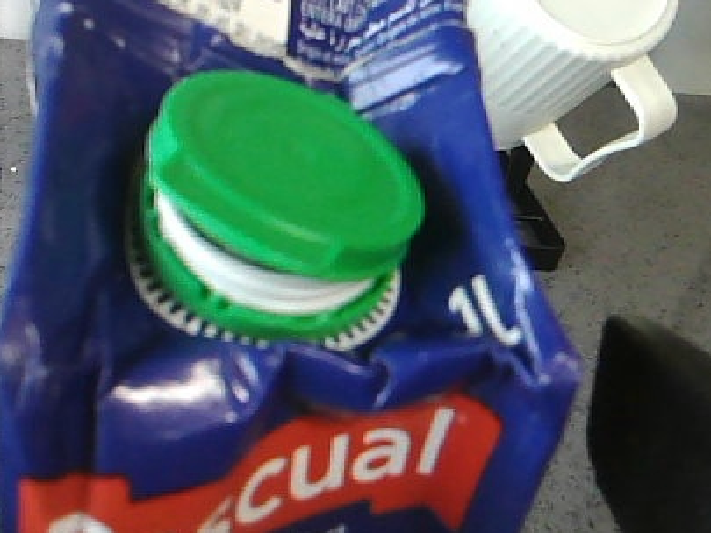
Operator: How far does the camera sit from point 181,344 in centimetres? Number only.
Robot: 8.3
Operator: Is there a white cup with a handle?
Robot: Yes, a white cup with a handle is at the top right.
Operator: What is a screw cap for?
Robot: Sealing a container
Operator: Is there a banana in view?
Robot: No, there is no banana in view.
Operator: how far away is the green cap at 276,176 from the camera in this shot
Answer in centimetres. Number only.
Robot: 8.3
Operator: From the camera, how far is point 6,411 in centimetres? Number only.
Robot: 7.5
